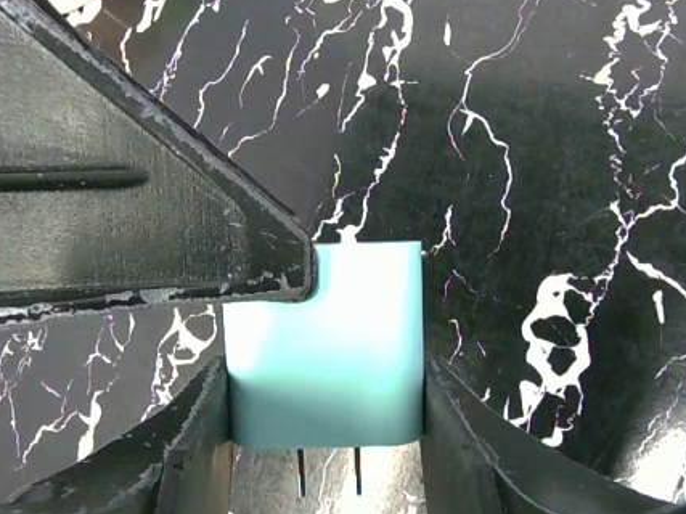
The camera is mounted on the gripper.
The depth of the spot at (63, 172) is 4.2 in.
From the lens, the plug at (347, 338) is about 4.9 in away.
The range from the camera to the spot at (306, 317) is 4.9 in.
